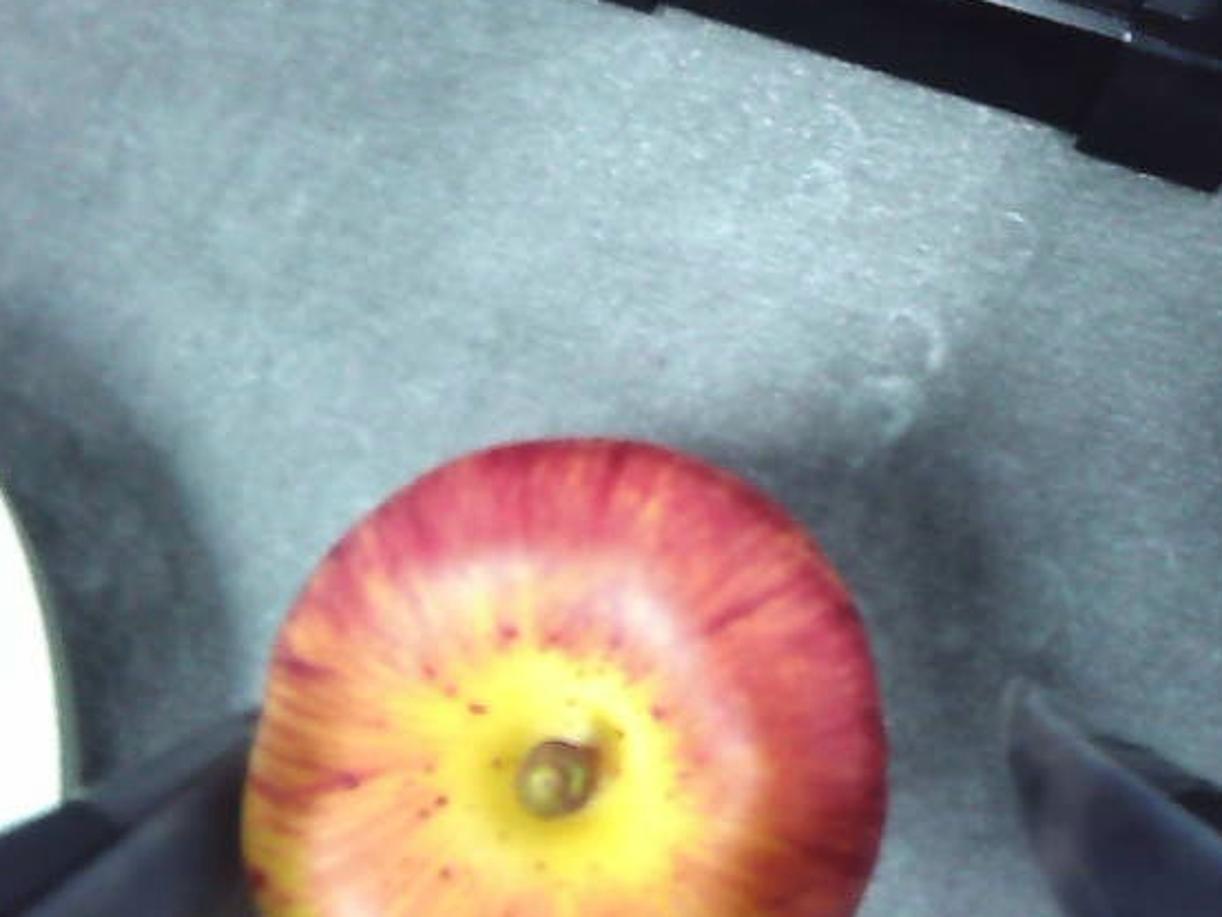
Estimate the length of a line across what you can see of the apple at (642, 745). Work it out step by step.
True size ≈ 6.2 cm
Edge pixels: (253, 745), (886, 745)
Size in the image = 886 - 253 = 633 px
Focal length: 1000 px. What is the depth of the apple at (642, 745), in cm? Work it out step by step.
Distance = focal length * true size / size in the image = 1000 * 6.2 / 633 = 9.8 cm
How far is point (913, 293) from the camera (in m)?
0.164
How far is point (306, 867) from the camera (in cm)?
9.2
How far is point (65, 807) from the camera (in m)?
0.095
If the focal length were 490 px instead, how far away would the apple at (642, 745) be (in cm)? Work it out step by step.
Distance = focal length * true size / size in the image = 490 * 6.2 / 633 = 4.8 cm
